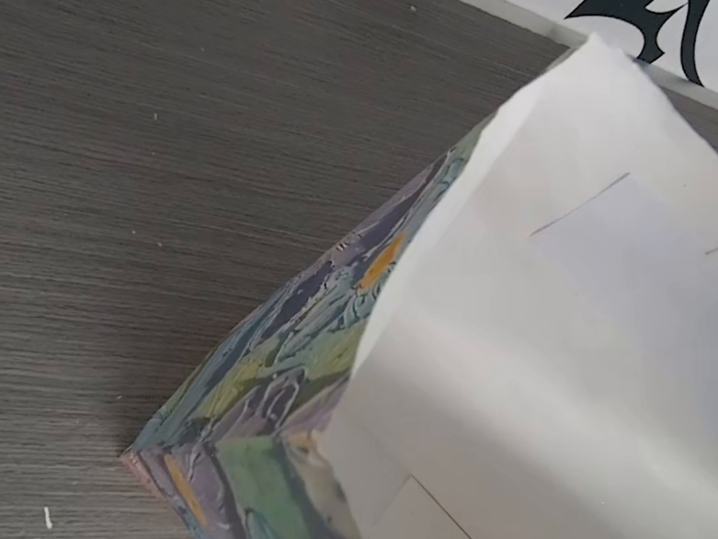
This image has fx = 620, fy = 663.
[INFO] depth of the surface at (x=151, y=373) (centimetres): 32
[INFO] less depth (the surface at (x=484, y=18) vs the surface at (x=34, y=212)): surface at (x=34, y=212)
[INFO] the surface at (x=104, y=155) / the surface at (x=34, y=212) distance (centimetres): 5
[INFO] camera range to the surface at (x=371, y=27) (centimetres): 45
[INFO] line length the surface at (x=371, y=27) to the surface at (x=63, y=504) (centimetres): 35
[INFO] depth of the surface at (x=63, y=504) (centimetres): 29
[INFO] the surface at (x=169, y=168) depth (centimetres): 36
[INFO] camera depth of the surface at (x=104, y=155) (centimetres): 34
